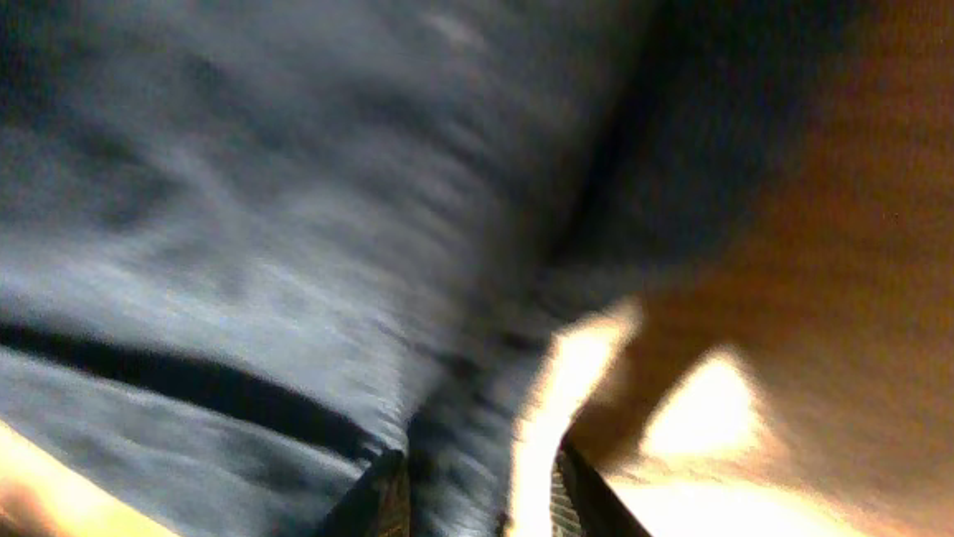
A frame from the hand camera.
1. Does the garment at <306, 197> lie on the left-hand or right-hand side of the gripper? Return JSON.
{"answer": "left"}
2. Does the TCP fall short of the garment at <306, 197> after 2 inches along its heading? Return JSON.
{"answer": false}
